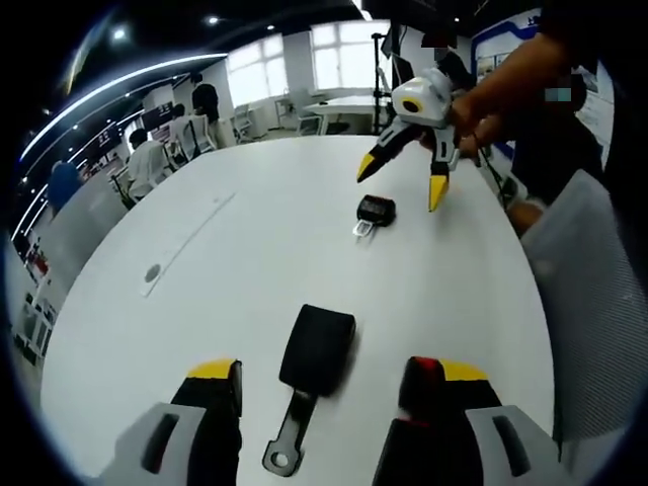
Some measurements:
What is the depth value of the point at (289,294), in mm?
Approximately 231 millimetres.
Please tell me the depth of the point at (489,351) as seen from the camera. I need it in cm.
Looks like 15.9 centimetres.
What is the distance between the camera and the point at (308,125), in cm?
It's 186.0 centimetres away.
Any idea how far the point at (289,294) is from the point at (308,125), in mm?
2165 millimetres or so.
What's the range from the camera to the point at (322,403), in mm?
I'd say 150 millimetres.
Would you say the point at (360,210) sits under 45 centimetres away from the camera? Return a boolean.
True
